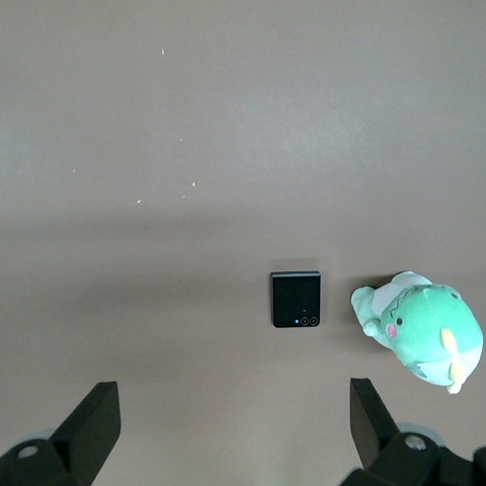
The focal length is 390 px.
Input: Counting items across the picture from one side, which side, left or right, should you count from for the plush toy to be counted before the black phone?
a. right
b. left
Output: a
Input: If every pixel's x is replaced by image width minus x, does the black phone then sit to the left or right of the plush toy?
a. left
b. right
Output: b
